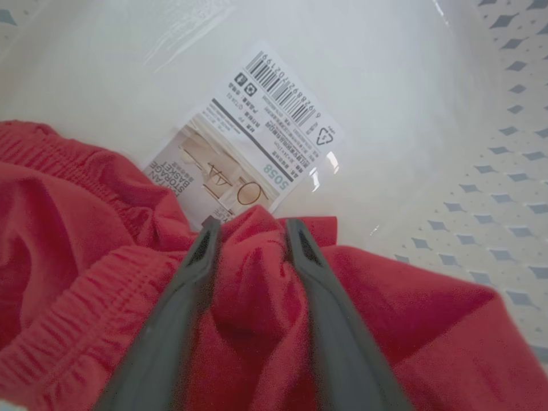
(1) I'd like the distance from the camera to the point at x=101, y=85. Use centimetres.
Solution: About 13.4 centimetres.
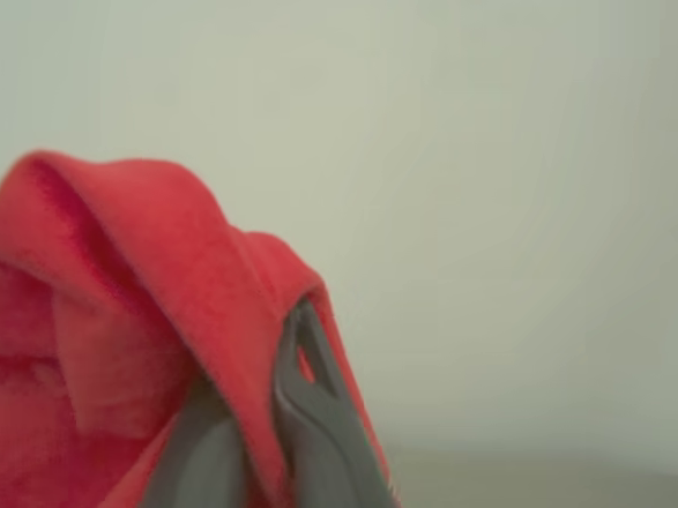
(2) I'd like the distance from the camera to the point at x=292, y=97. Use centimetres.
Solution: About 59.6 centimetres.
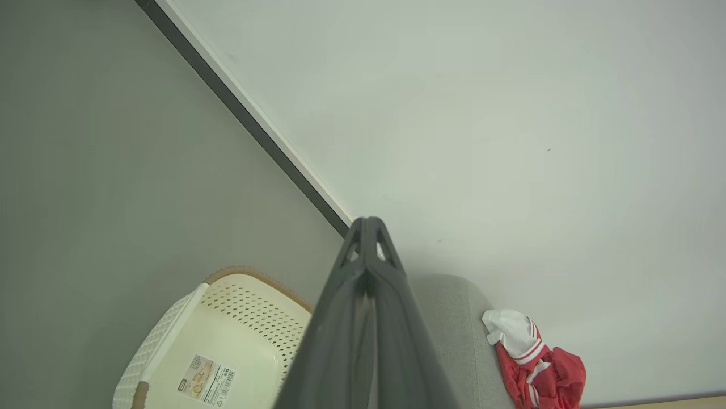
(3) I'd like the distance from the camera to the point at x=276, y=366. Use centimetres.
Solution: About 53.4 centimetres.
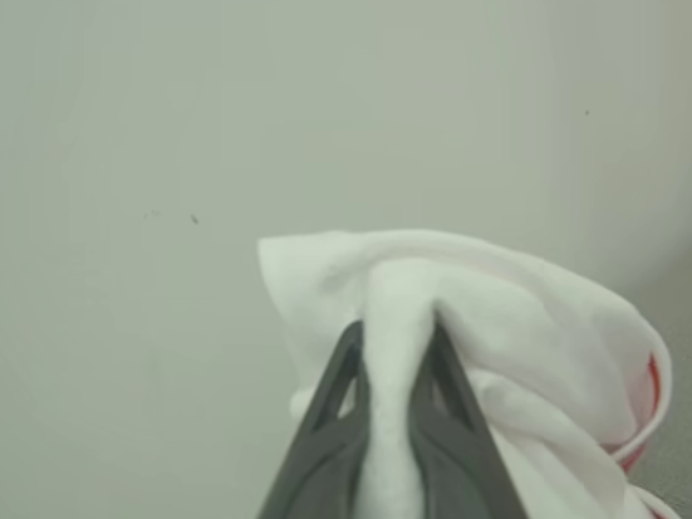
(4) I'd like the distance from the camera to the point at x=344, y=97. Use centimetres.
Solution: About 64.8 centimetres.
